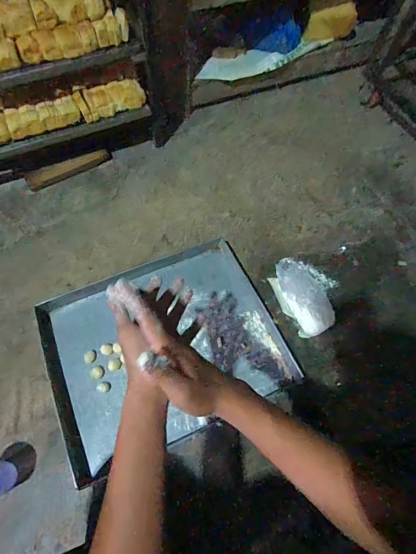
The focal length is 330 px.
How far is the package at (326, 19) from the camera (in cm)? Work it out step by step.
Endpoints: (302, 36), (357, 21)
Actual size ≈ 19.3 cm
Apparent size = √((357 − 302)² + (36 − 21)²) = 57 px
Depth = focal length × actual size / apparent size = 330 × 19.3 / 57 = 111.7 cm
